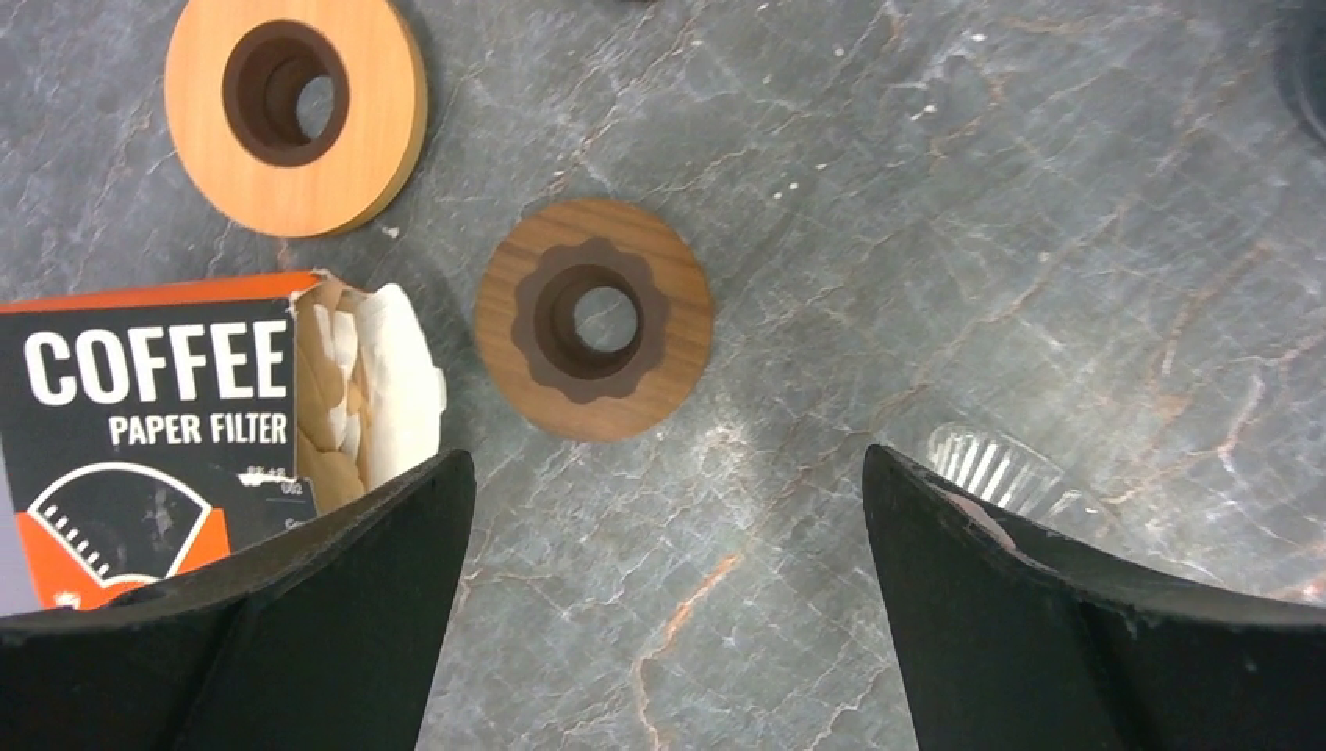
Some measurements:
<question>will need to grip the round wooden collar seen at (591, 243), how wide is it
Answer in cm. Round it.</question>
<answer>About 10 cm</answer>
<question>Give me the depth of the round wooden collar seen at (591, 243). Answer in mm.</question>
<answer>About 272 mm</answer>
